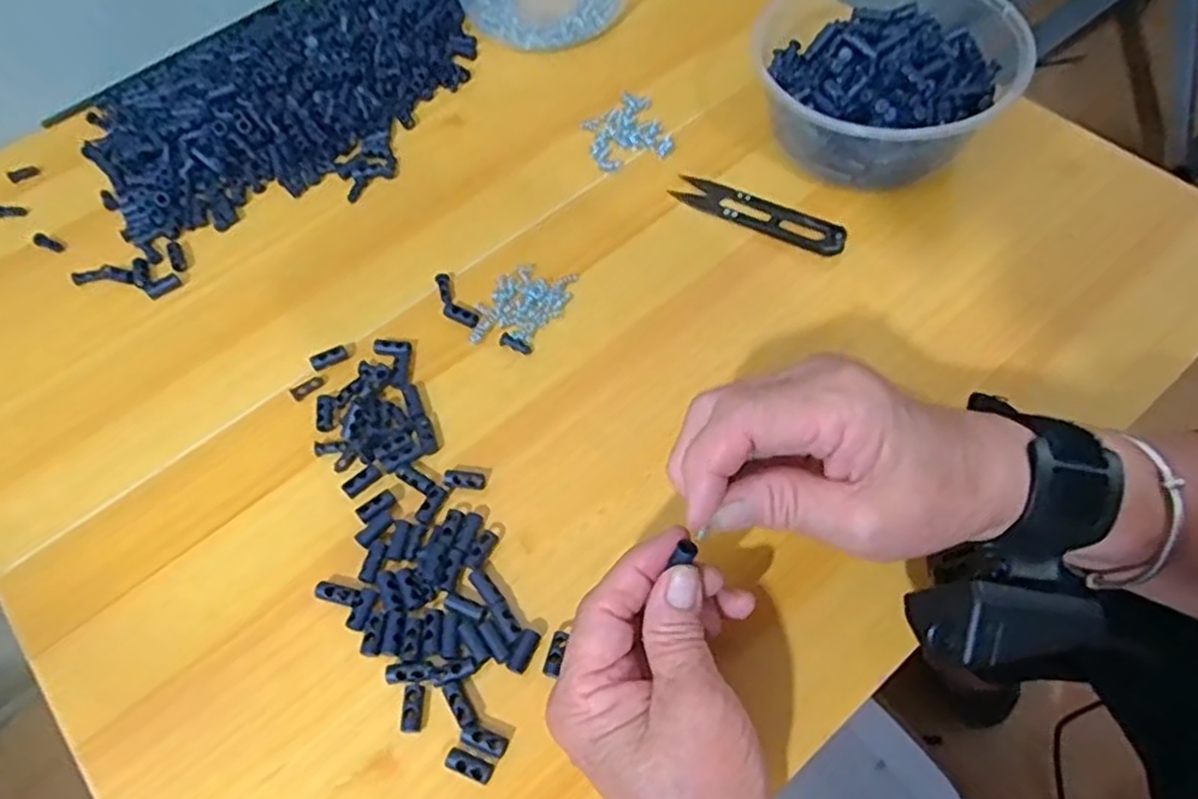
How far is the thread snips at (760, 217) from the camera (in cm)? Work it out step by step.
Edge pixels: (676, 188), (844, 248)
Actual size ~ 9.9 cm
Apparent size = sqrt((844 - 676)**2 + (248 - 188)**2) = 178 px
Focal length ~ 730 px
Distance = focal length * actual size / apparent size = 730 * 9.9 / 178 = 40.6 cm
